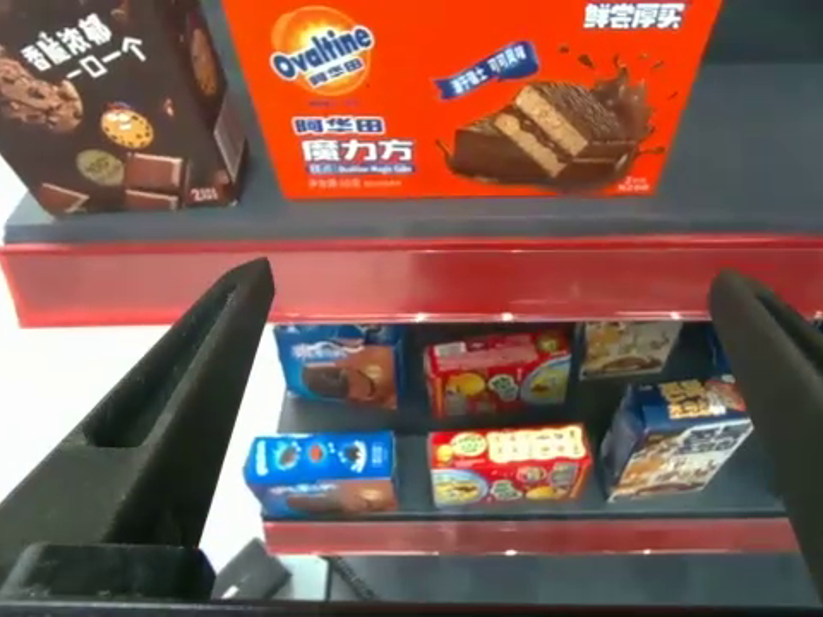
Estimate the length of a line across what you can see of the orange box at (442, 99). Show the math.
Actual size: about 17.0 cm
Edges: (254, 99), (686, 99)
Size in pixels = 686 - 254 = 432 px
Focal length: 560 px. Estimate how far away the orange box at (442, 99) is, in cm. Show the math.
Distance = focal length * actual size / size in pixels = 560 * 17.0 / 432 = 22.0 cm
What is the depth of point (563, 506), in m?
0.558
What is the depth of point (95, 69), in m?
0.205
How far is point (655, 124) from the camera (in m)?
0.228
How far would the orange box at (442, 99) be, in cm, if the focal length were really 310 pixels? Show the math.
Distance = focal length * actual size / size in pixels = 310 * 17.0 / 432 = 12.2 cm
